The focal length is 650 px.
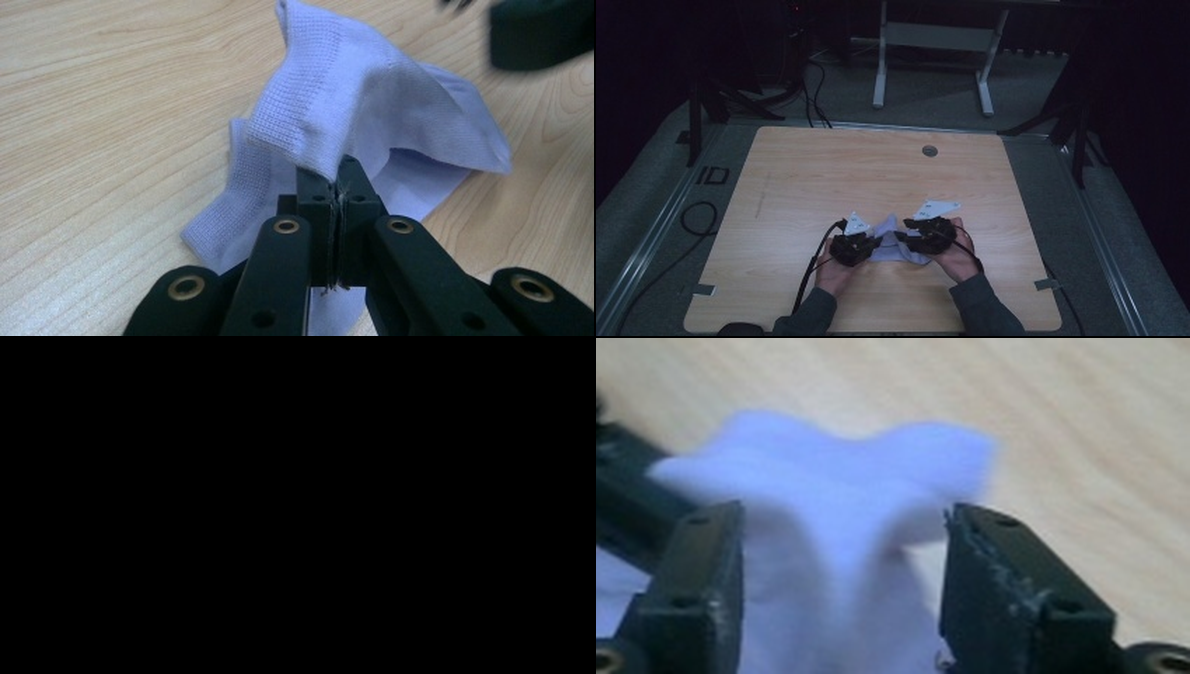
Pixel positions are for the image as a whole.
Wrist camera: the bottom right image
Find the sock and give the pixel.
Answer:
(852, 621)

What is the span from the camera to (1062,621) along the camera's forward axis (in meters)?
0.075

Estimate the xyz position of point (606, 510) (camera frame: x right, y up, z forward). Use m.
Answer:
(-0.064, -0.001, 0.138)

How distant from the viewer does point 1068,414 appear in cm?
24.9

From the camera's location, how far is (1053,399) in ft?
0.828

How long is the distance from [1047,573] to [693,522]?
4.9 cm

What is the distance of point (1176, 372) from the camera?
0.267m

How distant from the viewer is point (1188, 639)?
0.668ft

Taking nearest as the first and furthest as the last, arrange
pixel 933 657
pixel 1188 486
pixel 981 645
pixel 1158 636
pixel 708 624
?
1. pixel 708 624
2. pixel 981 645
3. pixel 933 657
4. pixel 1158 636
5. pixel 1188 486

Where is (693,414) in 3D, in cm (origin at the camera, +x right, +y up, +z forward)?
(-7.2, 3.3, 22.9)

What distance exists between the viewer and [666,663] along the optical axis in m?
0.070

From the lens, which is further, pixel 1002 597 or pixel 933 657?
pixel 933 657

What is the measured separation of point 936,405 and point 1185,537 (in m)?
0.091

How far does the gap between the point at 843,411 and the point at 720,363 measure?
5.2cm

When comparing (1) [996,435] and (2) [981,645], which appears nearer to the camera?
(2) [981,645]

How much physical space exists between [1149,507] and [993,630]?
0.522 ft

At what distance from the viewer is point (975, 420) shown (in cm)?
24.2

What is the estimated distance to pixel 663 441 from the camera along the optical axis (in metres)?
0.221
